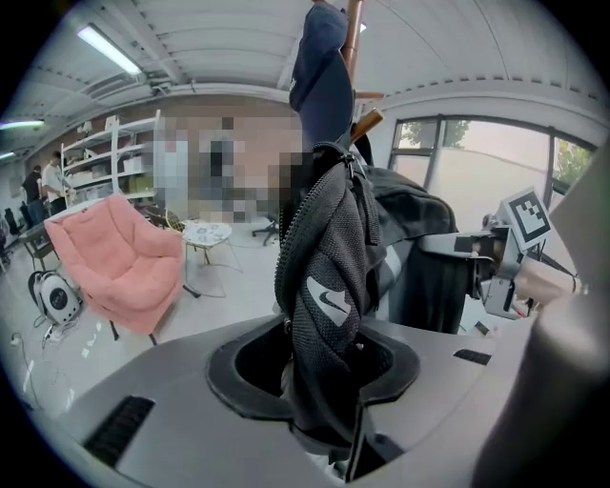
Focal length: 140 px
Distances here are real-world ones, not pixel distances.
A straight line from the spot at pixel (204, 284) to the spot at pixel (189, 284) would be 15.0 cm long.
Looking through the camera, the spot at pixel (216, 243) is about 96.8 cm away.
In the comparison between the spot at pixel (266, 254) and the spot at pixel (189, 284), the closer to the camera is the spot at pixel (189, 284).
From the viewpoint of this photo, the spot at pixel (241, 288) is 121.1 cm away.
